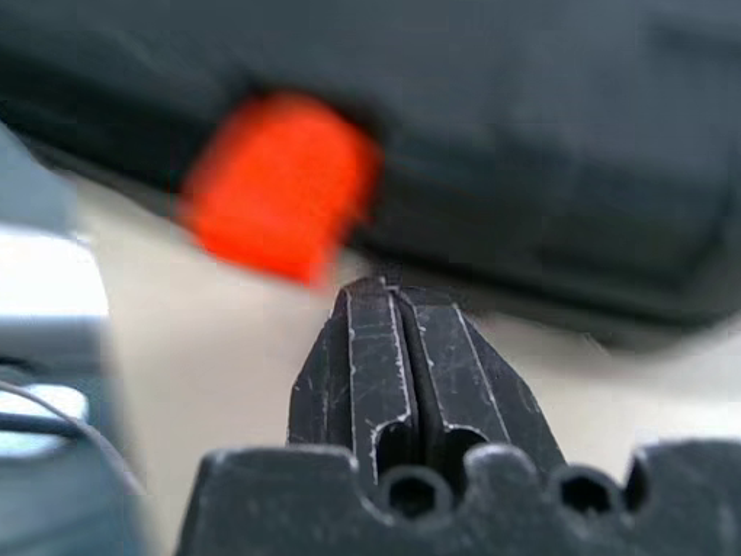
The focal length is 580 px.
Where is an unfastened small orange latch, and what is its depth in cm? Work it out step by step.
Position in the image: (276, 192)
Edge pixels: (230, 260), (333, 111)
Apparent size = √((333 - 230)² + (260 - 111)²) = 181 px
Physical size ≈ 4.0 cm
Depth = focal length · physical size / apparent size = 580 · 4.0 / 181 = 12.8 cm
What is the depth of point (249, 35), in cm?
13.1
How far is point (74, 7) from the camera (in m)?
0.152
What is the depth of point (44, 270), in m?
0.417
